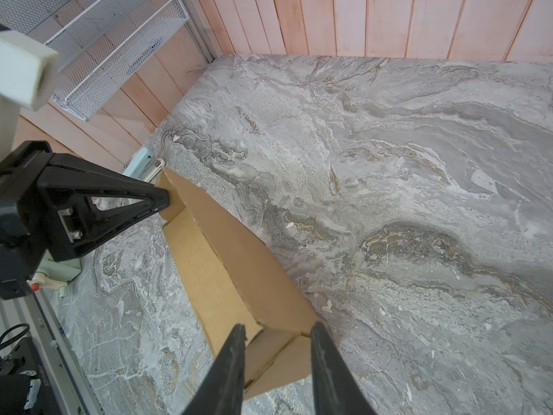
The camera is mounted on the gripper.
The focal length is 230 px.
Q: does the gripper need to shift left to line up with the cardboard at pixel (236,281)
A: Yes
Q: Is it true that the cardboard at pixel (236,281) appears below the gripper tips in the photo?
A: No.
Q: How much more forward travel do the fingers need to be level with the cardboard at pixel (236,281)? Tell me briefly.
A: 43 millimeters.
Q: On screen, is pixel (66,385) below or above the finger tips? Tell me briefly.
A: Pixel (66,385) appears below the finger tips in the image.
